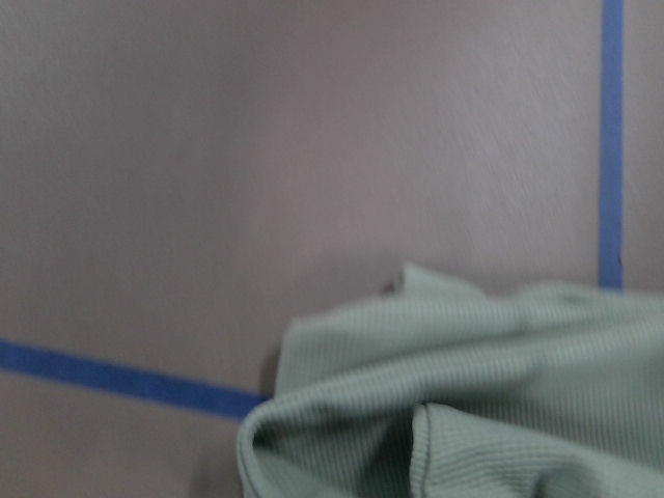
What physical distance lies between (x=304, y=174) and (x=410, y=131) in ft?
0.160

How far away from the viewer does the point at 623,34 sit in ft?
0.720

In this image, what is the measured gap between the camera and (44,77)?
200mm

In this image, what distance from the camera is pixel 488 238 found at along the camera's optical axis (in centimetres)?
19.2

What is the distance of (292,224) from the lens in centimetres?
18.8

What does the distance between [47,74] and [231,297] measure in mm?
124

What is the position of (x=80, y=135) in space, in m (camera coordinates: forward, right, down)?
(0.194, -0.101, -0.047)

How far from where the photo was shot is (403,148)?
200 mm

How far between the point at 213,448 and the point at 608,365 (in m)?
0.142

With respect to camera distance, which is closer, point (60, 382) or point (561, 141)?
point (60, 382)

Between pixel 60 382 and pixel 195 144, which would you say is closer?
pixel 60 382

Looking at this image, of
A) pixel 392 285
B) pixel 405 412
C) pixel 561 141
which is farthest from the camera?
pixel 561 141

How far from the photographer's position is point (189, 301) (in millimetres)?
180

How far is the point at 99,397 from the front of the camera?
0.171 meters

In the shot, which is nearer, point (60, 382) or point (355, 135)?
point (60, 382)

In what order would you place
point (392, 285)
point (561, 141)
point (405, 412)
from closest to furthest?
point (405, 412)
point (392, 285)
point (561, 141)

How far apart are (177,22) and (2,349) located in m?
0.148

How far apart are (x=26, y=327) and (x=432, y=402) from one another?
0.147m

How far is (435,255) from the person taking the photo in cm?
18.8

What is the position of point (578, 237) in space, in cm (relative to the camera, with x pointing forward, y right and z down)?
(19.5, 9.9, -0.6)

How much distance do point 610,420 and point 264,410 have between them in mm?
120

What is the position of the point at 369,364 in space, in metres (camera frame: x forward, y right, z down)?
(0.168, 0.013, 0.039)

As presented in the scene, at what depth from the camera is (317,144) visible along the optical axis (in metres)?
0.198
